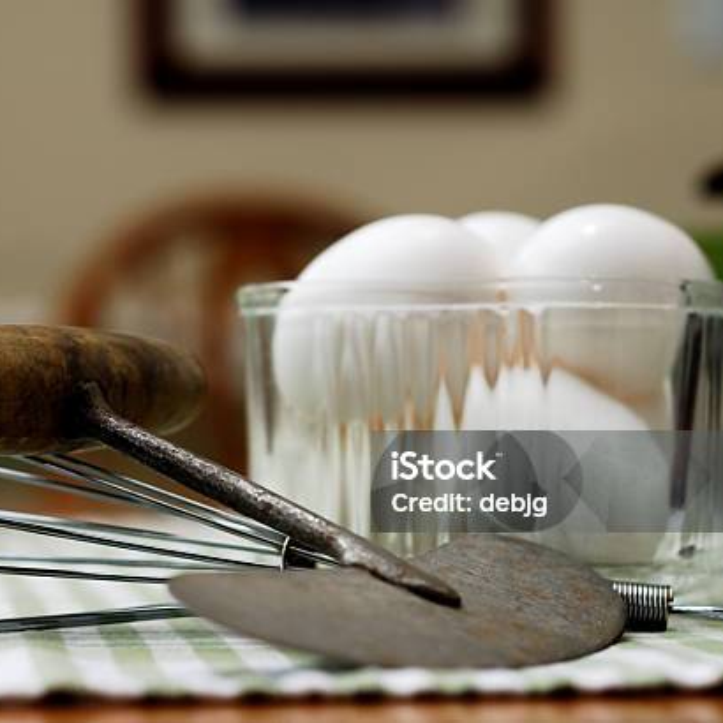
Q1. Need the closer of the white egg @ (367, 321) and the metal shaft to the camera.
A1. The metal shaft

Q2. What does the white egg @ (367, 321) measure across (metres)?
A2. Roughly 0.037 m

Q3. Check the length of the metal shaft. In metres, please.
A3. Roughly 0.079 m

Q4. Longest side of the white egg @ (367, 321) — how long (metres)?
A4. Roughly 0.055 m

Q5. how far away is the clear glass bowl @ (519, 385) from the camera in this shot
In metres, please.
A5. Roughly 0.463 m

